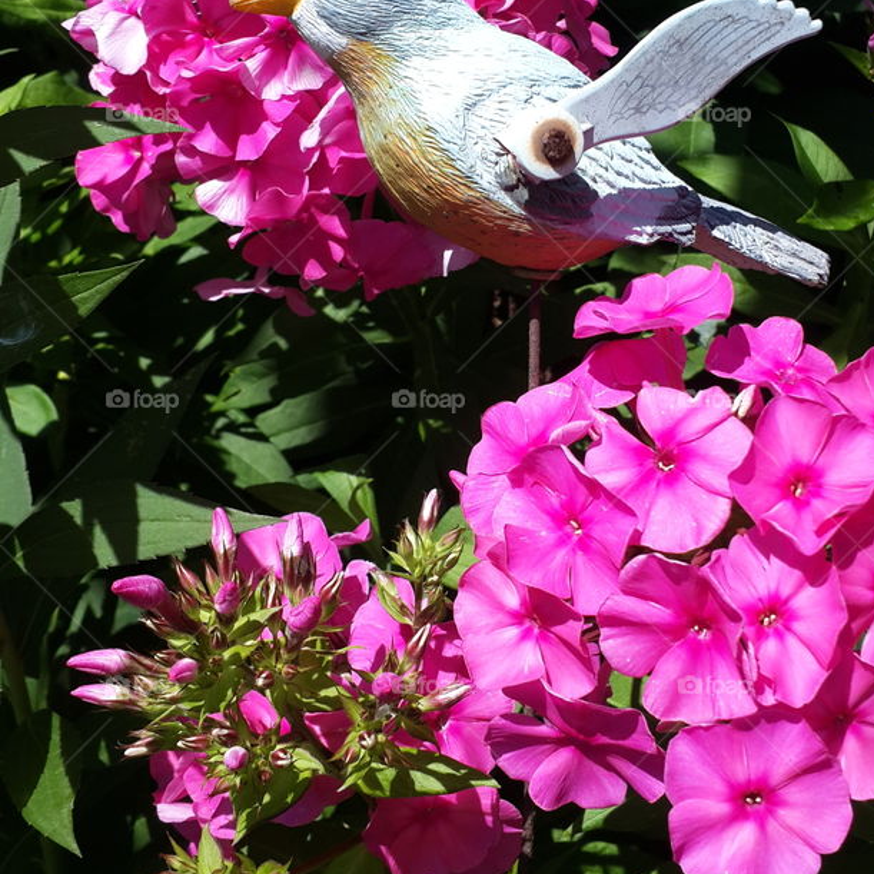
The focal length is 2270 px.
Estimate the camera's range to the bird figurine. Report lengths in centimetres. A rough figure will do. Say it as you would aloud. Forty centimetres
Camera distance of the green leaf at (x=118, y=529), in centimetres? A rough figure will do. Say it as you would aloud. Forty-six centimetres
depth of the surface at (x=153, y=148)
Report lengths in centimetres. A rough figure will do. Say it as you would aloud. Forty-seven centimetres
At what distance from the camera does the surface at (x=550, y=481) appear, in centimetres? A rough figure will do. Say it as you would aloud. Forty centimetres
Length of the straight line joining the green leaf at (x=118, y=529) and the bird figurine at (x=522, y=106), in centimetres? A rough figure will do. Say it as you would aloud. Thirteen centimetres
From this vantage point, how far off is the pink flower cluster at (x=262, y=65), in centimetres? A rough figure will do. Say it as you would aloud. Forty-five centimetres
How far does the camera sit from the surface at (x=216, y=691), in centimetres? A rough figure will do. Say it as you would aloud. Thirty-nine centimetres
